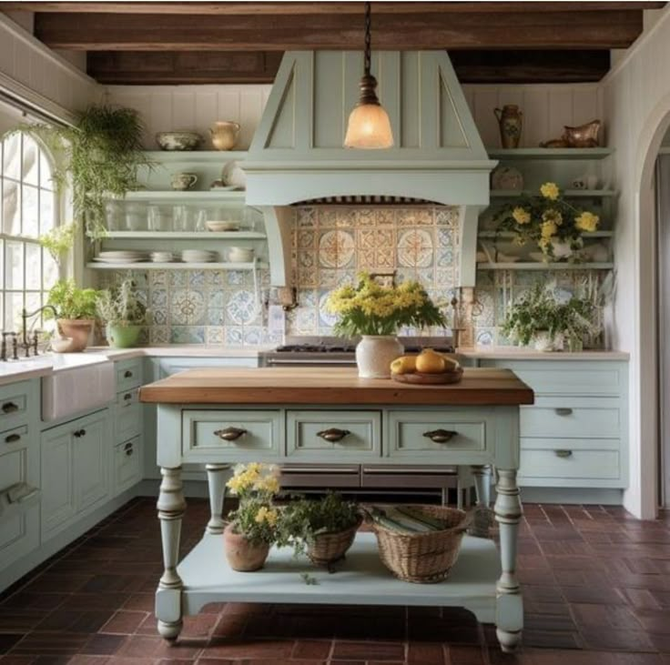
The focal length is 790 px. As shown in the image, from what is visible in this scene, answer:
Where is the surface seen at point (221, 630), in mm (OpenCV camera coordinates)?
(-442, 1164, 3096)

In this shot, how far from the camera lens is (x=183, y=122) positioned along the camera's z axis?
5816mm

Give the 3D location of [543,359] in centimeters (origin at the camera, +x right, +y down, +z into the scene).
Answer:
(130, 17, 498)

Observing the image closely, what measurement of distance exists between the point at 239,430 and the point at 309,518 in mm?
496

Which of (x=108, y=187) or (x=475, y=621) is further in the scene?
(x=108, y=187)

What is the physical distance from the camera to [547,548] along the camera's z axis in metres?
4.14

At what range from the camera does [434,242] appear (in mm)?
5691

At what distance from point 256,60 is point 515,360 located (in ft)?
9.11

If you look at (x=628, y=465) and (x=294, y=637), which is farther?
(x=628, y=465)

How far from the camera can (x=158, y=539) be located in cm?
427

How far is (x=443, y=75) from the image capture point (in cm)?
509

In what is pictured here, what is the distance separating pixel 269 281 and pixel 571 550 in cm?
281

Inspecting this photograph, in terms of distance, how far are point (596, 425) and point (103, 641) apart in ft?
10.7

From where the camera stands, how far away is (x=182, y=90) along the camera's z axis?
5801 millimetres

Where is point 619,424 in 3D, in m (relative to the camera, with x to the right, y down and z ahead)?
(1.78, 0.57, 4.96)

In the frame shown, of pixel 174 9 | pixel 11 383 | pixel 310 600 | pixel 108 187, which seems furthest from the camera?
pixel 108 187

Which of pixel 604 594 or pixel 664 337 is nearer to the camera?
pixel 604 594

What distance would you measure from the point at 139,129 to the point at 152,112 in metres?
0.23

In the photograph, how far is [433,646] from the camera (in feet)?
9.66

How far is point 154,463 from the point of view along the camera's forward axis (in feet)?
17.0

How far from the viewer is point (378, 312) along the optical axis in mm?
3135

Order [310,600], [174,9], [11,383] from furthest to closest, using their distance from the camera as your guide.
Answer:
[174,9], [11,383], [310,600]

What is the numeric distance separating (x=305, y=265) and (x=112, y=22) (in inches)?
79.7
